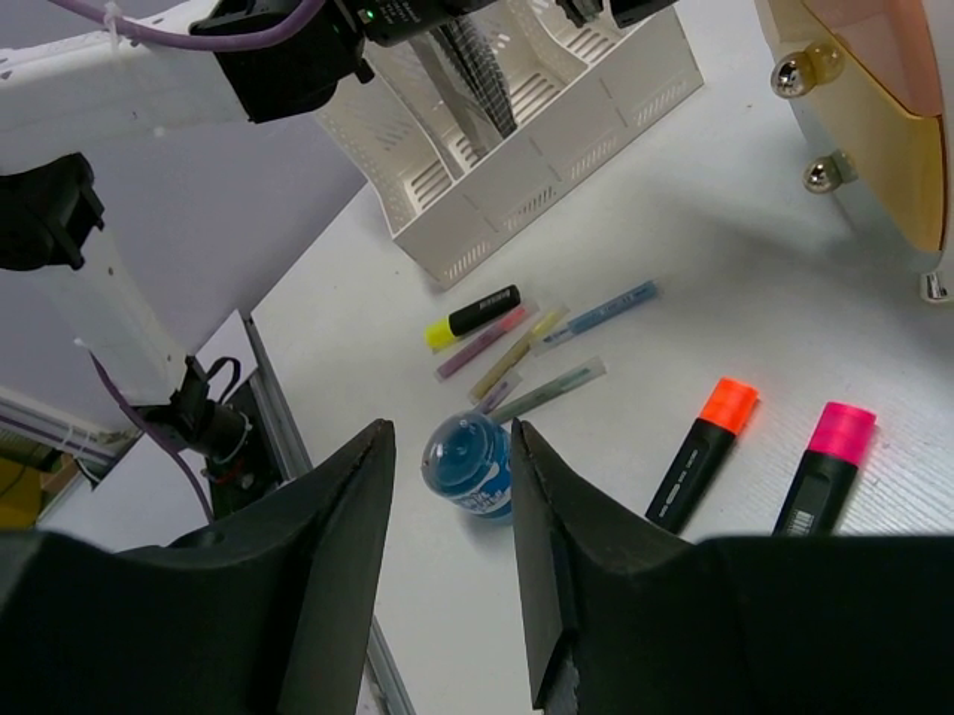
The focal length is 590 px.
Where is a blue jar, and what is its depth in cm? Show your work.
Position in the image: (465, 465)
Opposite edges: (466, 413), (466, 510)
Span in the image = 510 - 413 = 97 px
True span: about 6.8 cm
Distance = focal length * true span / span in the image = 590 * 6.8 / 97 = 41.4 cm
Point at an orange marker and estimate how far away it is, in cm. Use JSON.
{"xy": [713, 432], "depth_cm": 36.5}
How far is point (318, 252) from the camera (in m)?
0.88
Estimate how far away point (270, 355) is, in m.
0.81
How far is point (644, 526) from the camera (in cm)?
8.2
